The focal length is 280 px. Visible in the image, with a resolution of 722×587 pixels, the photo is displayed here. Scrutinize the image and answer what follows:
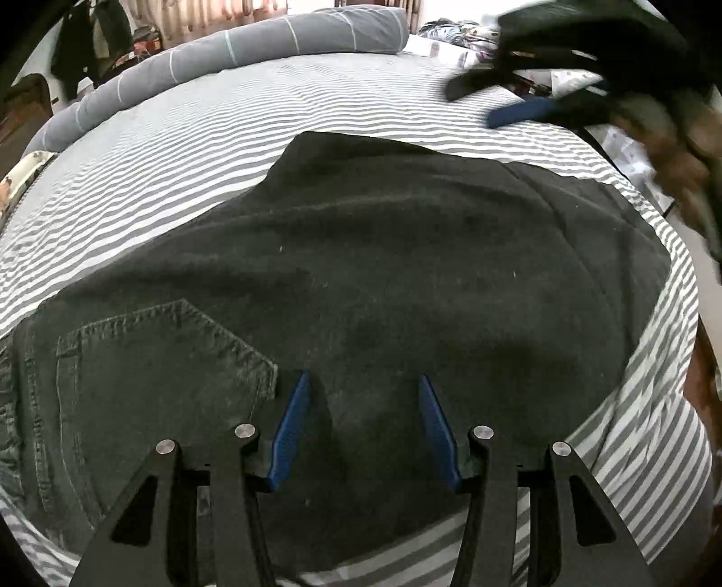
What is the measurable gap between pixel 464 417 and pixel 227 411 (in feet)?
0.310

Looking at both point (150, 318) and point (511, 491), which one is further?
point (150, 318)

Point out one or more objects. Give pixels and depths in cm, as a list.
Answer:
- striped bed (316, 99): 30.1 cm

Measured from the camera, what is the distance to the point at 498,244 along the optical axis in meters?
0.168

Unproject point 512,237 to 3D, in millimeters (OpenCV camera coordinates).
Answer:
(107, -48, 173)

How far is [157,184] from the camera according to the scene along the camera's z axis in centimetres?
19.0

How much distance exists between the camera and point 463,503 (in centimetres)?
9.2

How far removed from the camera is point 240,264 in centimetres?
14.1

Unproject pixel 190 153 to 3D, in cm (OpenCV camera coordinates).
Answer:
(-18.0, -15.8, 21.8)

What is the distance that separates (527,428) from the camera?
112 mm

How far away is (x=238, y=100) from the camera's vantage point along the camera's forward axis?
31.0 cm

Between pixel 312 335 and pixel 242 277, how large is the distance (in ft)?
0.168

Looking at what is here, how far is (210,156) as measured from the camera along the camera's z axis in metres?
0.212

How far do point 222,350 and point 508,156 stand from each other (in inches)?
13.14

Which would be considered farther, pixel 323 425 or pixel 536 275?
pixel 536 275

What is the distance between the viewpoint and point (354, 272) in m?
0.144

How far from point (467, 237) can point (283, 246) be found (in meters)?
0.114

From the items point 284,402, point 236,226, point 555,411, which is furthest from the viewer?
point 236,226
